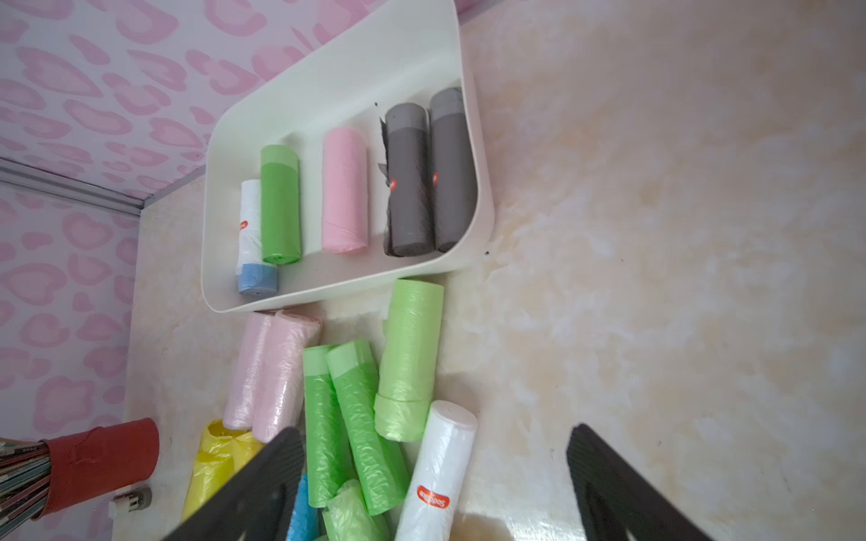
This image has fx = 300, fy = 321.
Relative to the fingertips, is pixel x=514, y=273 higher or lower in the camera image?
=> higher
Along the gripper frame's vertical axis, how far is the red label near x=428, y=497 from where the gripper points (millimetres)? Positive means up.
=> -181
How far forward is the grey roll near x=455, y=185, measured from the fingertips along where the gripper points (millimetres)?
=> 217
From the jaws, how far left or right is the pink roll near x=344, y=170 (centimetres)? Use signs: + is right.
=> -9.7
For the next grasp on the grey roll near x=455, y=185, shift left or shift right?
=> right
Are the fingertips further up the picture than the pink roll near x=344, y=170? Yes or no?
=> no
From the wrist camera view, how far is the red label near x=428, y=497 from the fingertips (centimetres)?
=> 20.0
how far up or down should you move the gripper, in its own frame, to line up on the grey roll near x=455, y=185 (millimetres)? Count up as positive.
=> 30
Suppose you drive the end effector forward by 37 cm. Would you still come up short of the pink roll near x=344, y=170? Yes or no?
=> no
